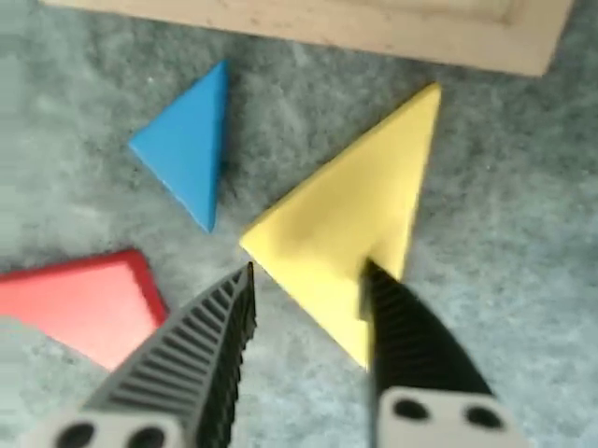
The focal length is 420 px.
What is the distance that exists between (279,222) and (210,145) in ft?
0.09

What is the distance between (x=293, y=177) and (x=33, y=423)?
6.06 inches

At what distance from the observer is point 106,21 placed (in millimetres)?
106

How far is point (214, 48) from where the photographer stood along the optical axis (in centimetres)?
10.6

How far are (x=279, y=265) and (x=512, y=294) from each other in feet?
0.23

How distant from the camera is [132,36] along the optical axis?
0.11m

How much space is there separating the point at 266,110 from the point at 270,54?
0.53 inches

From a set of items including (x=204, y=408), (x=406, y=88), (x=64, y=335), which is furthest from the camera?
(x=64, y=335)

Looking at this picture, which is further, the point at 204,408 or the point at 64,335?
the point at 64,335

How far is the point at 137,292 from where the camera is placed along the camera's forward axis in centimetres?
13.0

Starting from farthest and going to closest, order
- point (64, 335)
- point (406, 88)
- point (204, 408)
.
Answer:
point (64, 335), point (406, 88), point (204, 408)

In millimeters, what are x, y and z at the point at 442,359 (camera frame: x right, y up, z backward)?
(30, -28, -84)

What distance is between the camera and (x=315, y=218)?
0.12m

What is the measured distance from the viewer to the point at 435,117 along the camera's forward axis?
0.11m

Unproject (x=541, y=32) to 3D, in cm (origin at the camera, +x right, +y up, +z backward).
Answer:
(5.4, 4.0, -9.1)

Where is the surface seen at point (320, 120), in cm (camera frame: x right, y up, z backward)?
(0.8, 2.6, -11.0)

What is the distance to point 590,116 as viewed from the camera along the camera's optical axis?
0.10 metres

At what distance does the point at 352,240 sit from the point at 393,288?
0.02 meters

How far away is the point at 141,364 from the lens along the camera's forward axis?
0.09 meters

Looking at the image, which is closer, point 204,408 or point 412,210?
point 204,408

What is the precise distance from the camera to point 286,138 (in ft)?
0.37

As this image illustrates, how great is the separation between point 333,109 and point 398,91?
17 mm
